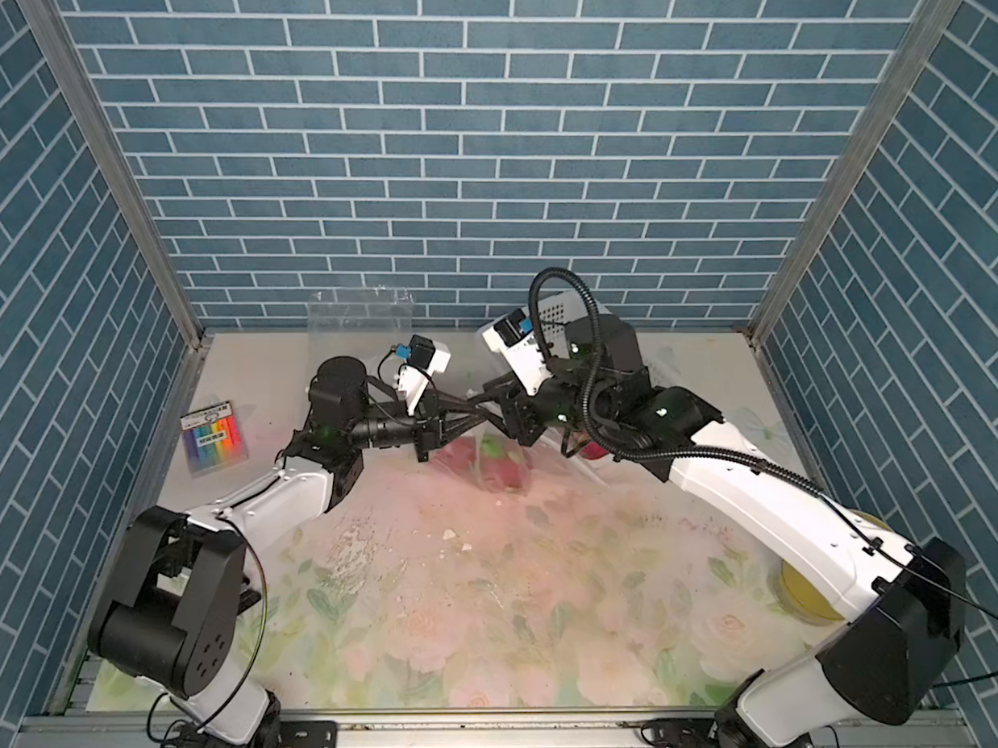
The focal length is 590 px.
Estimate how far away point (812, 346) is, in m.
1.108
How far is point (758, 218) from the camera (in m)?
1.069
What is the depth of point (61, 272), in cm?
85.1
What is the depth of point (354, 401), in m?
0.687
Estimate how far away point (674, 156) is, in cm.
97.2
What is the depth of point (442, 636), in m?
0.851
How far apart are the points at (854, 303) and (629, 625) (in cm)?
65.1
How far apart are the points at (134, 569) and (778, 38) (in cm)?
102.4
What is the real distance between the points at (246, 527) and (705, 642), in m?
0.683
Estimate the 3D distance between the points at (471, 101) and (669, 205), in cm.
39.7
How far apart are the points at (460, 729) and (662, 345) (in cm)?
80.3
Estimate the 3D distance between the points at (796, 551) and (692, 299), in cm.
82.4
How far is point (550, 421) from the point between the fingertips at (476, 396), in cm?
12.6
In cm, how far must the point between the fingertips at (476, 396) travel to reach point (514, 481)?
19.4
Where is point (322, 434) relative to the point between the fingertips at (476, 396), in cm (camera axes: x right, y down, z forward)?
-18.3, 4.2, -6.2
